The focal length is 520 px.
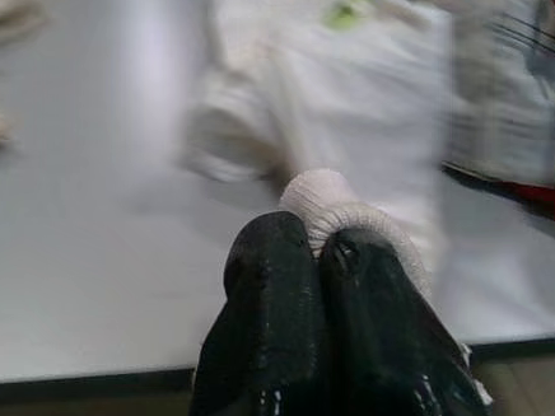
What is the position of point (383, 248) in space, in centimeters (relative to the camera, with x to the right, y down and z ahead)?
(1.6, 0.6, 8.0)

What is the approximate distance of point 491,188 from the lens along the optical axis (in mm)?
328

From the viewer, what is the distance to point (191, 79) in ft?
1.45

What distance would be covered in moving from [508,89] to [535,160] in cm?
4.3

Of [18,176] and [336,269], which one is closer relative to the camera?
[336,269]

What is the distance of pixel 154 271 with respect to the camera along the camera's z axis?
0.26 meters

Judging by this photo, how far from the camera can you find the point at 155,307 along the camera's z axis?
23.8 cm

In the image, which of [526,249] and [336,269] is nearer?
[336,269]

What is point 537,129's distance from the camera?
28.9 cm

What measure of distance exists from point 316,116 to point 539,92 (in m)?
0.13

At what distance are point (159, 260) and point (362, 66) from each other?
0.482 ft

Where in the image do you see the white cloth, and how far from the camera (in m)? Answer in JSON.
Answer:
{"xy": [334, 209], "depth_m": 0.090}

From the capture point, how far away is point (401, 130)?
27.6 cm

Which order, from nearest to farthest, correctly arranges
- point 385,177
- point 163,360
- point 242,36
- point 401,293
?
point 401,293
point 163,360
point 385,177
point 242,36

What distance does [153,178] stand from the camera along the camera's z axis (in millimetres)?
318

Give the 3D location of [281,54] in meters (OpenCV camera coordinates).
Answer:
(0.003, -0.089, 0.298)

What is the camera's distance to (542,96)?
0.29 m

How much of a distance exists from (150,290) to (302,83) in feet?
0.44
